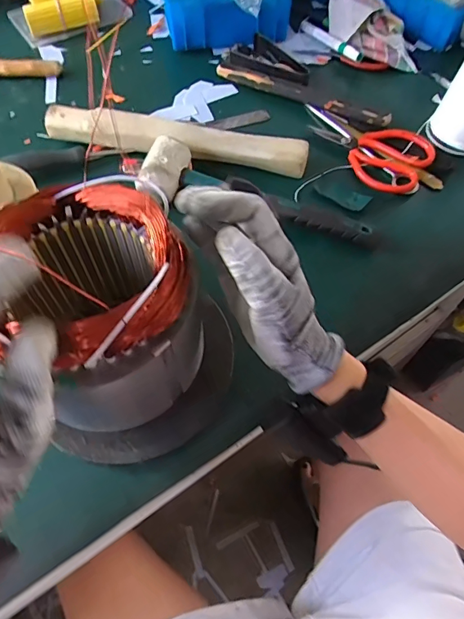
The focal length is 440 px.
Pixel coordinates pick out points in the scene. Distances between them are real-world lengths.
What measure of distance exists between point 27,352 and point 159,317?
98 millimetres

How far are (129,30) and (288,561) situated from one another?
1.083m

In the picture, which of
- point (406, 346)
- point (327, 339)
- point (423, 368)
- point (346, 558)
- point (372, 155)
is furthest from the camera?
point (423, 368)

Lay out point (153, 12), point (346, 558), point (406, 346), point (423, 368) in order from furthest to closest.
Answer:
1. point (423, 368)
2. point (406, 346)
3. point (153, 12)
4. point (346, 558)

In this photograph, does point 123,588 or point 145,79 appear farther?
point 145,79

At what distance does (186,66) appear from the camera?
2.179 ft

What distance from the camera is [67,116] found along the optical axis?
21.75 inches

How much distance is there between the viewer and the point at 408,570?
465 millimetres

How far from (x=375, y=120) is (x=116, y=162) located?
0.344m

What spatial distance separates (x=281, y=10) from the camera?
63.8cm

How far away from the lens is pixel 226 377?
40.9 cm

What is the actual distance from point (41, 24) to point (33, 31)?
17 mm

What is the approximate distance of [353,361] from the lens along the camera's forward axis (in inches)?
12.52

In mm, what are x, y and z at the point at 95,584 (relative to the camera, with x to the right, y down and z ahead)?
(-160, 321, 510)

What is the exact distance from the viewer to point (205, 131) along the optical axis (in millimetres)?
533

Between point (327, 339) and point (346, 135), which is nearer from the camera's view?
point (327, 339)

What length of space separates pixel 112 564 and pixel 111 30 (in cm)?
76.5

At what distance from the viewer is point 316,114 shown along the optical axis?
1.979 ft

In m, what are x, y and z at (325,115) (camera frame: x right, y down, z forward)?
(0.129, -0.267, 0.601)

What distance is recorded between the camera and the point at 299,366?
1.008 feet

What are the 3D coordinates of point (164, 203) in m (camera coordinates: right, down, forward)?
(-0.049, -0.076, 0.314)

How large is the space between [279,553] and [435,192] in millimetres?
832

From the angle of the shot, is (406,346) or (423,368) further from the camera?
(423,368)
